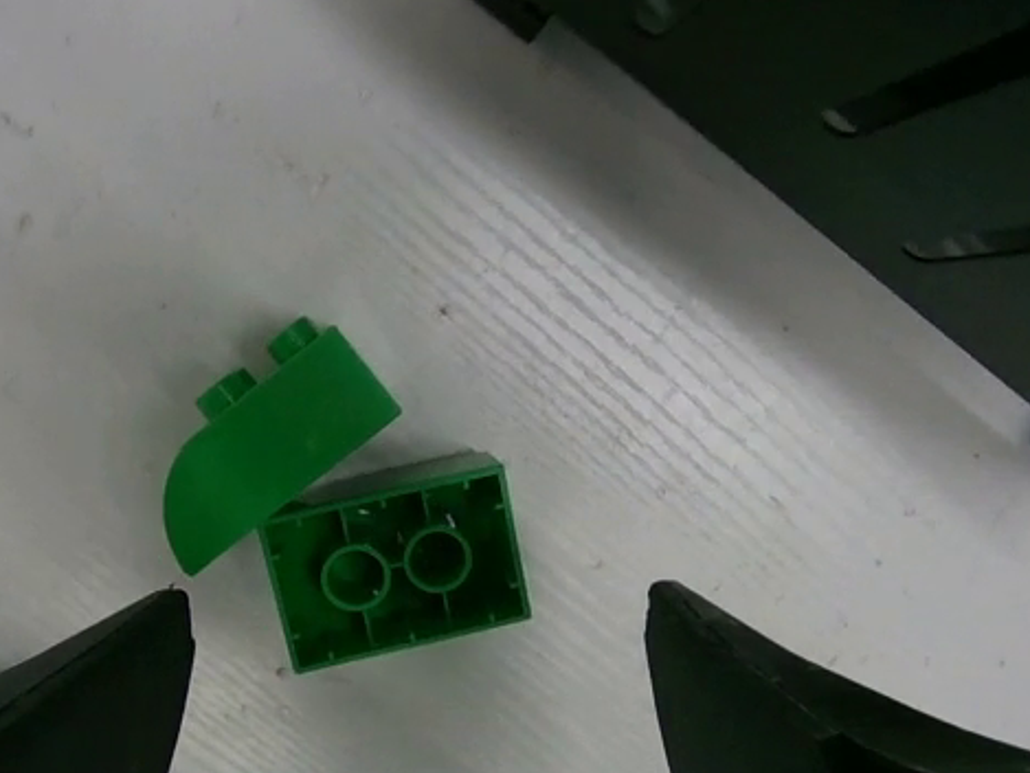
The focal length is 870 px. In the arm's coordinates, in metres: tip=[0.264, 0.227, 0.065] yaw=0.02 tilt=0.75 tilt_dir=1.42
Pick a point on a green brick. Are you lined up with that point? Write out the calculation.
Green brick: pixel (392, 561)
Going straight down, the gripper lands at: (406, 576)
Error right in the picture ≈ -0.003 m
Error up in the picture ≈ 0.003 m
Picture right, in the arm's axes = (cos(yaw), sin(yaw)) = (cos(0.02), sin(0.02)) = (1.000, 0.020)
Picture up, in the arm's axes = (-sin(yaw), cos(yaw)) = (-0.020, 1.000)
Move = error right × picture right + error up × picture up = -0.003 × (1.000, 0.020) + 0.003 × (-0.020, 1.000) = (-0.003, 0.003) m
Goal = tip + move = (0.264, 0.227) + (-0.003, 0.003) = (0.261, 0.230) m
Distance to move = √((-0.003)² + 0.003²) = 0.004 m
Lined up (within 0.02 m)? 0.004 < 0.02, so yes
